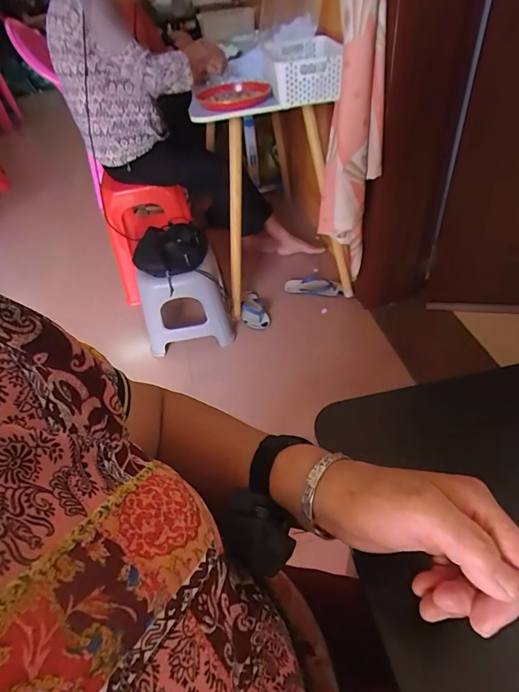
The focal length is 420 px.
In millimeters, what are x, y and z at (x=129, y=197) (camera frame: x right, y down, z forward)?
(-461, -526, 1480)

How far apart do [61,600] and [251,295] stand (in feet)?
5.192

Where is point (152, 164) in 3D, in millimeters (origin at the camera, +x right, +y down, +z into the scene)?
(-355, -601, 1384)

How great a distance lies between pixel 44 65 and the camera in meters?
1.685

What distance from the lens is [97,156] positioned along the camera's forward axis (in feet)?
4.472

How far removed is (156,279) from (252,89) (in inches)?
25.37

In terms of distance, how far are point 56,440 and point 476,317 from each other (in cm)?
166.1

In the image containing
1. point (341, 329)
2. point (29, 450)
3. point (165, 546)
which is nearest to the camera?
point (29, 450)

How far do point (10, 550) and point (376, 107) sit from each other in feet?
3.578

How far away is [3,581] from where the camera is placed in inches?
6.43

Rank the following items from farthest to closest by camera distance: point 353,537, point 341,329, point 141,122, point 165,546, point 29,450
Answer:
point 341,329, point 141,122, point 353,537, point 165,546, point 29,450

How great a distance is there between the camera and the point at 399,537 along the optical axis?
8.68 inches

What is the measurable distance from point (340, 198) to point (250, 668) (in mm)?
1186

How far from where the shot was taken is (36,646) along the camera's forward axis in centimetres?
15.5

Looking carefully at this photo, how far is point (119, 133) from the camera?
1.329 m

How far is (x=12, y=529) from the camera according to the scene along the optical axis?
17.6cm

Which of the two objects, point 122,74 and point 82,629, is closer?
point 82,629

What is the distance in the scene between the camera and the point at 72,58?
119.1 centimetres

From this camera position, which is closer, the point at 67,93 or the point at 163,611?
the point at 163,611

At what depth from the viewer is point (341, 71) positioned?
1041 millimetres

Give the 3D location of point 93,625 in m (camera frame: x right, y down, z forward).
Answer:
(-0.068, 0.114, 0.171)

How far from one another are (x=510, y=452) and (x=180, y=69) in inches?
49.31
